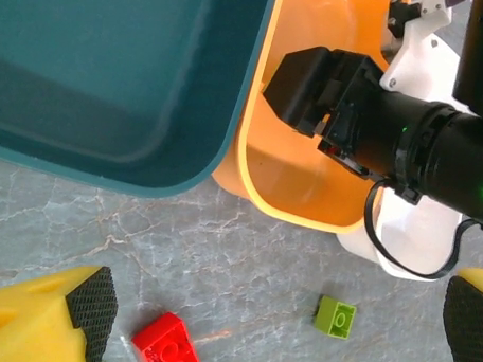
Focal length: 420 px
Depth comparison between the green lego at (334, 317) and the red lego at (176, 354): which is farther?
the green lego
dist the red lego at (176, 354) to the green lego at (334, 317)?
16.6 cm
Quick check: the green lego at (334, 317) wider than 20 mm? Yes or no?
yes
